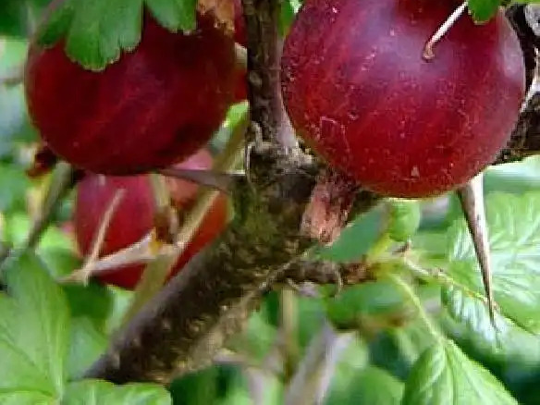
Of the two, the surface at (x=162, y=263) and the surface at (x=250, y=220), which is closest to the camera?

the surface at (x=250, y=220)

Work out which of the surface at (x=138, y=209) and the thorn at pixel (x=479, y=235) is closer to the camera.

the thorn at pixel (x=479, y=235)

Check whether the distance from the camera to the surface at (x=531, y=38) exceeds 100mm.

yes

